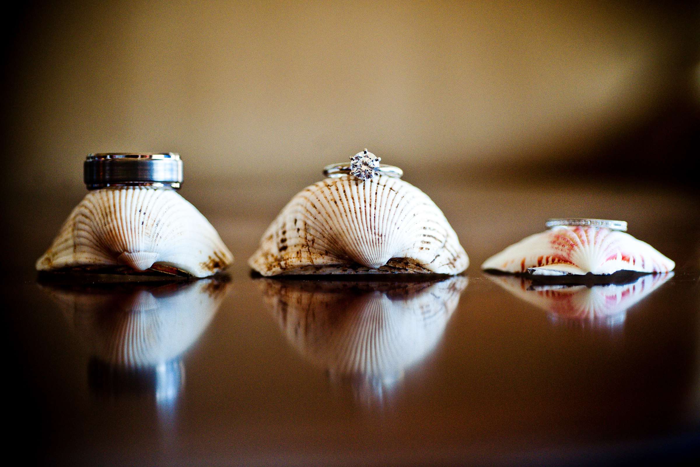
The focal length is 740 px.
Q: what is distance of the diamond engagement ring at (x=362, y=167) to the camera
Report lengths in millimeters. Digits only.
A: 169
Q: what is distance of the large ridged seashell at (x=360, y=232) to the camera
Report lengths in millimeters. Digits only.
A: 160
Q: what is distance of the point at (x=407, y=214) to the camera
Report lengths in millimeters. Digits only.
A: 166
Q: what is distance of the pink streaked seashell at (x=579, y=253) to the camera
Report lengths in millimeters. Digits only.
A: 169
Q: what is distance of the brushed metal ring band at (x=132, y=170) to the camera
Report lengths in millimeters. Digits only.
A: 169
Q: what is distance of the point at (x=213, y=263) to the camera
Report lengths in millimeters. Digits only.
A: 176
